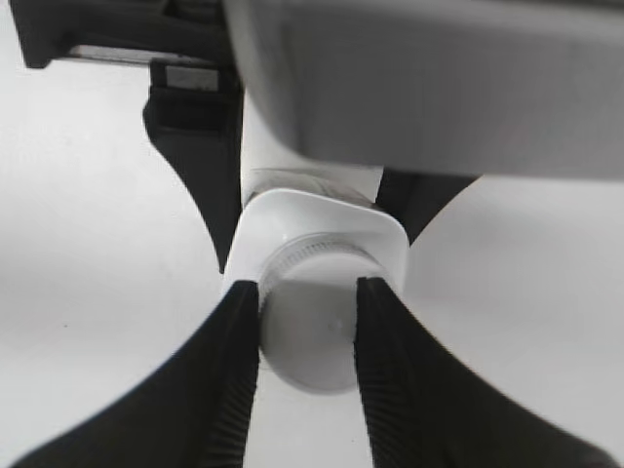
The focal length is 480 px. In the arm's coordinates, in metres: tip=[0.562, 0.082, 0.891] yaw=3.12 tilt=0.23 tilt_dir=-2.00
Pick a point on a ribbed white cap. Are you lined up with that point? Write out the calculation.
Ribbed white cap: pixel (307, 317)
Going straight down, the gripper lands at: (309, 316)
Error right in the image ≈ -0.001 m
Error up in the image ≈ 0.003 m
Image right, in the arm's axes = (cos(yaw), sin(yaw)) = (cos(3.12), sin(3.12)) = (-1.000, 0.022)
Image up, in the arm's axes = (-sin(yaw), cos(yaw)) = (-0.022, -1.000)
Move = error right × image right + error up × image up = -0.001 × (-1.000, 0.022) + 0.003 × (-0.022, -1.000) = (0.001, -0.003) m
Target = tip + move = (0.562, 0.082) + (0.001, -0.003) = (0.563, 0.079) m
Length of the move = √(0.001² + (-0.003)²) = 0.003 m
Lined up (within 0.02 m)? 0.003 < 0.02, so yes
